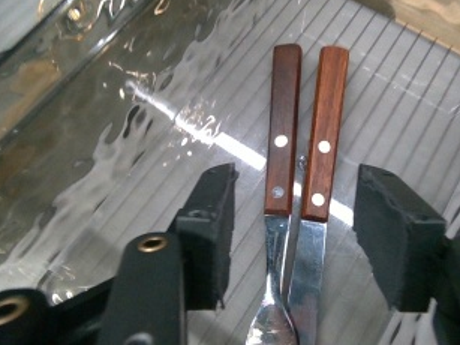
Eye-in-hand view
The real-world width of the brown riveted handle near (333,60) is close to 0.013 m.
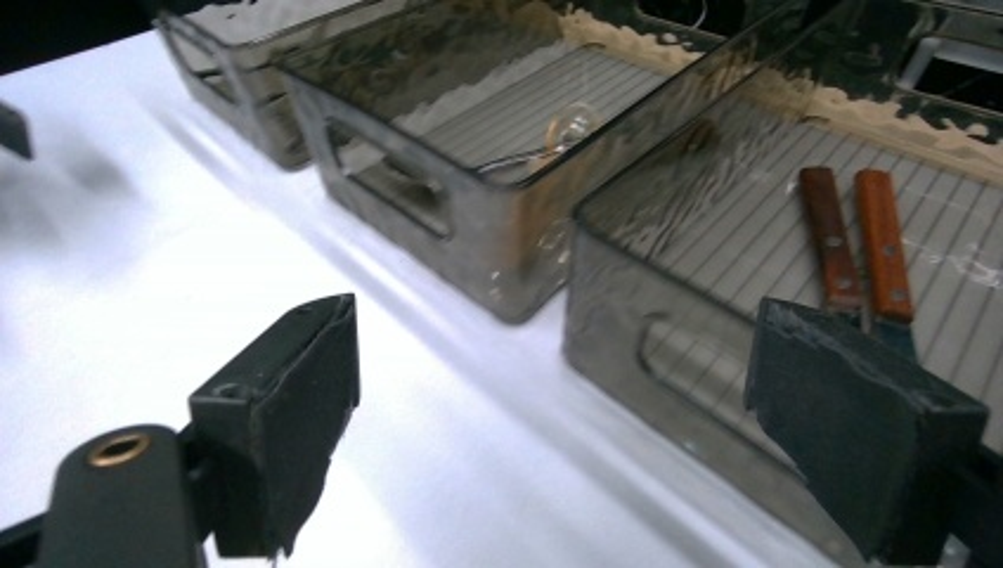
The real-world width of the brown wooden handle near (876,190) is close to 0.016 m.
